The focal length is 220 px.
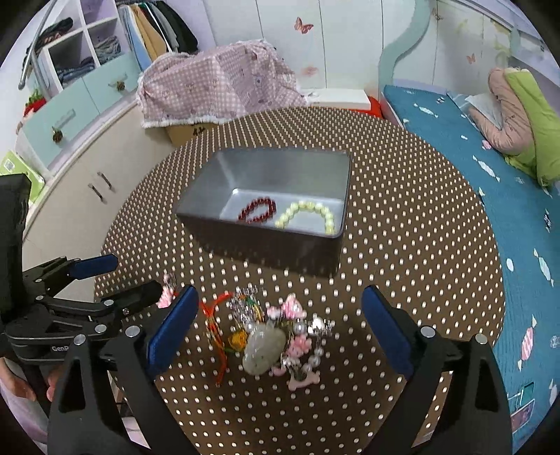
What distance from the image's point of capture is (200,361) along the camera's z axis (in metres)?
0.158

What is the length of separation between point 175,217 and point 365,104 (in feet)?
4.117

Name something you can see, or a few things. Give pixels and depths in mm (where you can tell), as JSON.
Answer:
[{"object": "red bead bracelet", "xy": [257, 209]}, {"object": "grey metal box", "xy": [266, 242], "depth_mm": 165}, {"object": "pale bead bracelet", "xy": [310, 214]}, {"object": "blue cover", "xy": [490, 196]}]

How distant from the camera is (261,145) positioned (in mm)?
335

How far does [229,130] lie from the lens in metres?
0.396

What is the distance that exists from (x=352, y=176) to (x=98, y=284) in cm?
38.7

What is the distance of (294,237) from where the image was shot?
5.81 inches

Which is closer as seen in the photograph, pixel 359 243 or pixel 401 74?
pixel 359 243

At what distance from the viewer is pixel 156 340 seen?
0.062 m

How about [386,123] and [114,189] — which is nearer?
[386,123]

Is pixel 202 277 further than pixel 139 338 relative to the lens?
Yes

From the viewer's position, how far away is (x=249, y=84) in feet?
3.102

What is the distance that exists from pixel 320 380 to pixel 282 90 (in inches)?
53.93

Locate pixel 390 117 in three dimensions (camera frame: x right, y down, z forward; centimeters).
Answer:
(65.1, -65.4, 102.7)

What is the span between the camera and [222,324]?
177 millimetres

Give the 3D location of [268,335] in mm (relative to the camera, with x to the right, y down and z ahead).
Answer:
(-9, 85, 155)

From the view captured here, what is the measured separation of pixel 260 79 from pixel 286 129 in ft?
3.055

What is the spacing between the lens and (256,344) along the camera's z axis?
0.497 ft
